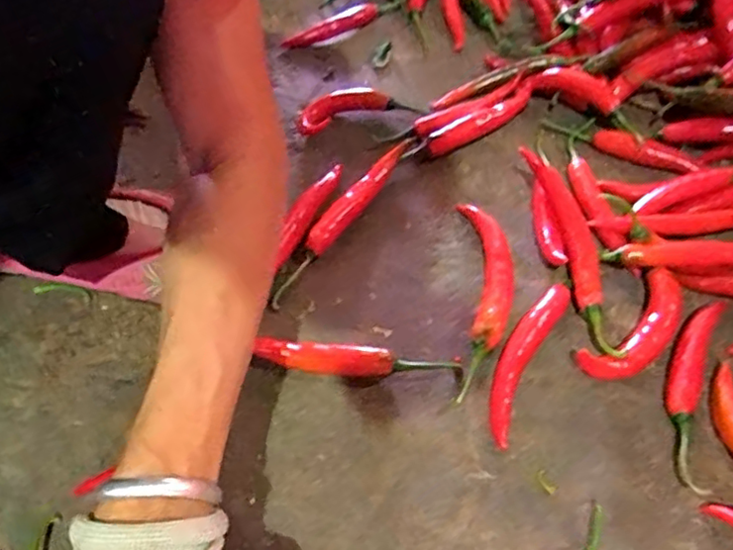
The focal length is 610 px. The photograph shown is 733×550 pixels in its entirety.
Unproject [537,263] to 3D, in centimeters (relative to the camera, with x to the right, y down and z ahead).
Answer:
(13.1, -0.9, 46.7)

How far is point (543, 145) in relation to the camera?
1.758ft

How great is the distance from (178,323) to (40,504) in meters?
0.177

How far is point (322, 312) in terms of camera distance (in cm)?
45.8

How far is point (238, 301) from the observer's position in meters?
0.319

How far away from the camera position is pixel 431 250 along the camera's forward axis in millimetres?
483

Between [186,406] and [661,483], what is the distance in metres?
0.281

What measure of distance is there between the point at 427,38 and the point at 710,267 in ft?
1.225

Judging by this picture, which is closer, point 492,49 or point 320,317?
point 320,317

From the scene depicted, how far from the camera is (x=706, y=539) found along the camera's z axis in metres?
0.349

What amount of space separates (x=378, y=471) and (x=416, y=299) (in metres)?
0.131

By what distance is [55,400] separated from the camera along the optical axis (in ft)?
1.407

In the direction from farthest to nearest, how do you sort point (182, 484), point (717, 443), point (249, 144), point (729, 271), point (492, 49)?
point (492, 49), point (729, 271), point (717, 443), point (249, 144), point (182, 484)

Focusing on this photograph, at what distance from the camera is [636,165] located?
0.513m

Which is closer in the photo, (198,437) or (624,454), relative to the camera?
(198,437)

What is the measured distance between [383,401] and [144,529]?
0.185 m

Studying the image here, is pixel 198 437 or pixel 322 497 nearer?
pixel 198 437

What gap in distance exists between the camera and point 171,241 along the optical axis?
33.8cm

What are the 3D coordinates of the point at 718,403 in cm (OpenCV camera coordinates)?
(22.1, 8.0, 38.1)

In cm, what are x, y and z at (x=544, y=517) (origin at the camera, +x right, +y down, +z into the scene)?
(10.5, 14.3, 35.8)

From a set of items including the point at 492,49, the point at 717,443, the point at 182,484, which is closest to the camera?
the point at 182,484

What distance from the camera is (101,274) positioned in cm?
45.0

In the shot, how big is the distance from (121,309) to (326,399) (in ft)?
0.594
